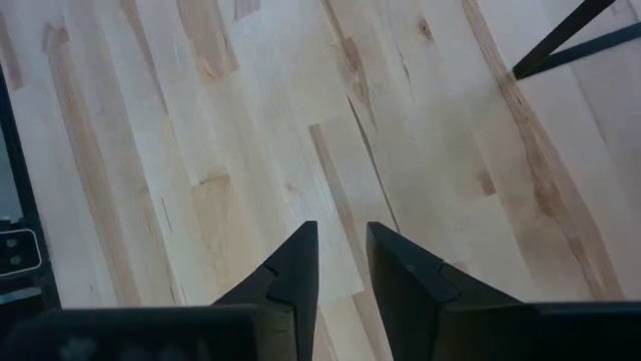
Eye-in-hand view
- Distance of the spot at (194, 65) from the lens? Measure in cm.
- around 33.1 centimetres
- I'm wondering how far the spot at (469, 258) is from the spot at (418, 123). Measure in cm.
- around 12.2 centimetres
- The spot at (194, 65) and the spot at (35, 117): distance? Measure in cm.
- around 20.4 centimetres
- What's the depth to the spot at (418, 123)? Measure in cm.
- around 28.6 centimetres
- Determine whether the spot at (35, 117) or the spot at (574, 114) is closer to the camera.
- the spot at (574, 114)
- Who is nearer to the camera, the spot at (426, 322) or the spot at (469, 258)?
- the spot at (426, 322)
